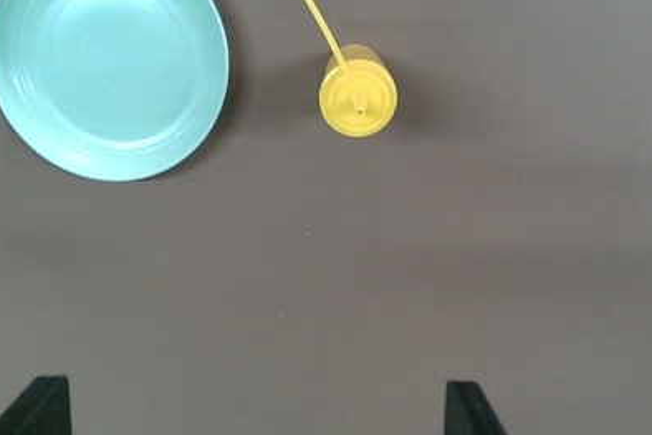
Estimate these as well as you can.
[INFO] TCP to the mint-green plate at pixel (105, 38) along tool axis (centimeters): 38
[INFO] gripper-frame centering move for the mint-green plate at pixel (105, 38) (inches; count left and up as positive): (6, 5)
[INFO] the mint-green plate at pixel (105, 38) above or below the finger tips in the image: above
